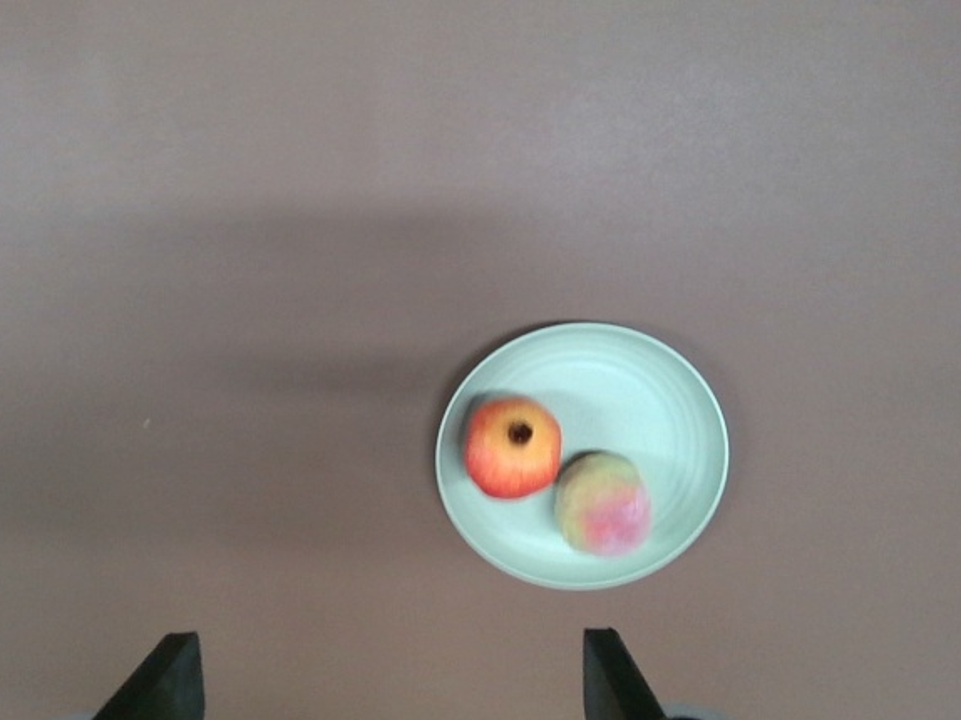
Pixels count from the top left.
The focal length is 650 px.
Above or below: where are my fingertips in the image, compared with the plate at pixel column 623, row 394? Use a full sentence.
In the image, the fingertips are below the plate at pixel column 623, row 394.

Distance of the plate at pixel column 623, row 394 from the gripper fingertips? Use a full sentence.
Measured at the fingertips, my distance to the plate at pixel column 623, row 394 is 0.383 metres.

